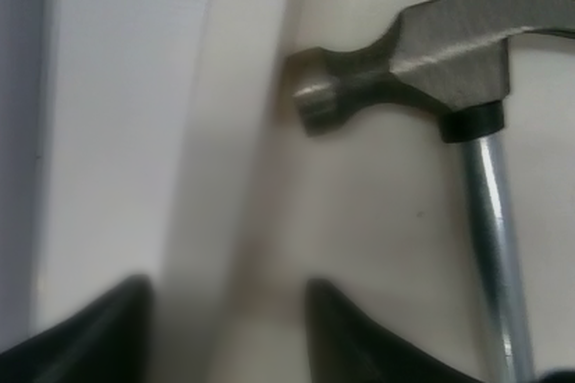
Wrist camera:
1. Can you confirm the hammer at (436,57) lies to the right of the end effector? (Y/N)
Y
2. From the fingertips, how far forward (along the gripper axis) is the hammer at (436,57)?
About 2 cm
